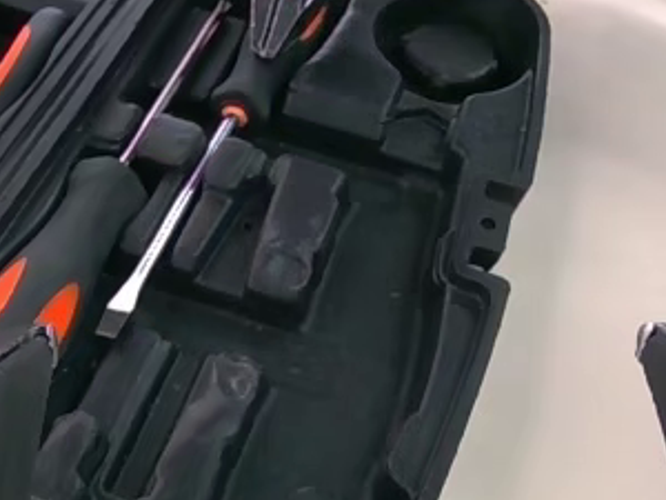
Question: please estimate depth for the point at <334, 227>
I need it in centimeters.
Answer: 26.4

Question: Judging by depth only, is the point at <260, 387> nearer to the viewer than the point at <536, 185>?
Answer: Yes

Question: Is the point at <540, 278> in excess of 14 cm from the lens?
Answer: Yes

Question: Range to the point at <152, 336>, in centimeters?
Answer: 23.6

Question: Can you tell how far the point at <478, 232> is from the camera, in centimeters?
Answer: 25.4

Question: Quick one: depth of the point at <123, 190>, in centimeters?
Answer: 25.5

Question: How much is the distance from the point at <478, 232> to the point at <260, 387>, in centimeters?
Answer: 7.7

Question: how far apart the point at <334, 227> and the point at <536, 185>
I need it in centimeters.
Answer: 8.9

